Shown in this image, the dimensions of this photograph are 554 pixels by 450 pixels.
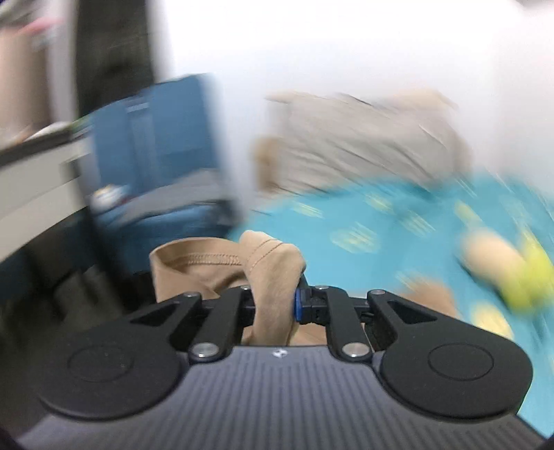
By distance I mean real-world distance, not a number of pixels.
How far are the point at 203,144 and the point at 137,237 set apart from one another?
516mm

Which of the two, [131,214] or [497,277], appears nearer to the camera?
[497,277]

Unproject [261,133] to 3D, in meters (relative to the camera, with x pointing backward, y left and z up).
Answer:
(-1.075, 0.084, 0.358)

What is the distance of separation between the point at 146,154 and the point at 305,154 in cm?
81.4

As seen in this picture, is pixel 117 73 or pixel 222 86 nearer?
pixel 222 86

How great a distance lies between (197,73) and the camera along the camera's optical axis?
3.370 ft

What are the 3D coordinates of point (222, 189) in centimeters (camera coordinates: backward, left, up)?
(-94.9, 22.0, 9.9)

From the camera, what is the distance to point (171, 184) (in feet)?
3.652

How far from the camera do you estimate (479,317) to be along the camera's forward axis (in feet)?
0.886

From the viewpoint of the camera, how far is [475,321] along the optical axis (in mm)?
265

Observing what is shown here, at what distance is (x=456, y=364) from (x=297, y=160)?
33.48 inches

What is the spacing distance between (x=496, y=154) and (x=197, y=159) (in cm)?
142.8

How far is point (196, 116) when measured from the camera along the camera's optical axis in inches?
41.87

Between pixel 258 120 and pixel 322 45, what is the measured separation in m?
0.431

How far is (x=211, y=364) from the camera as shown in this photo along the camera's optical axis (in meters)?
0.053

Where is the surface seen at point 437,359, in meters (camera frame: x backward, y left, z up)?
(-0.049, -0.039, -0.036)

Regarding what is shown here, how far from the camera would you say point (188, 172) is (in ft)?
3.765

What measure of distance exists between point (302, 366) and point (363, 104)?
3.161 feet

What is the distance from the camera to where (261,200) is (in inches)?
46.58

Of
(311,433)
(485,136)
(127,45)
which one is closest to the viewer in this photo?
(311,433)

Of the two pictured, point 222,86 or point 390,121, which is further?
point 222,86

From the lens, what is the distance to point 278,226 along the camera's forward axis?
630 millimetres

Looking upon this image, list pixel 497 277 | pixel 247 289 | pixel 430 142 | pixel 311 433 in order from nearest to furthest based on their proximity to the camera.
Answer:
1. pixel 311 433
2. pixel 247 289
3. pixel 497 277
4. pixel 430 142
